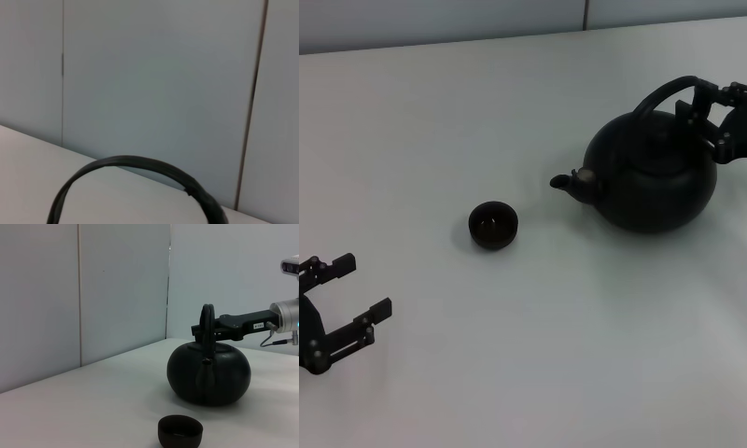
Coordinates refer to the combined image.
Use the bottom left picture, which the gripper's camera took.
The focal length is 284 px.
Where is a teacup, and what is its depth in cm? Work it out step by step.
Pixel: (180, 432)
Edges: (158, 431), (202, 431)
Size in pixels = 202 - 158 = 44 px
Actual size ≈ 5.0 cm
Distance from the camera = focal length × actual size / size in pixels = 284 × 5.0 / 44 = 32.3 cm
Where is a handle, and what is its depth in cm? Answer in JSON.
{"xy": [207, 320], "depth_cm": 42.3}
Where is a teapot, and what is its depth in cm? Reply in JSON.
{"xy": [209, 374], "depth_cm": 38.9}
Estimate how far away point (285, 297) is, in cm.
76.5
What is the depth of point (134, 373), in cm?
59.2
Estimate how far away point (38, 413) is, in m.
0.411
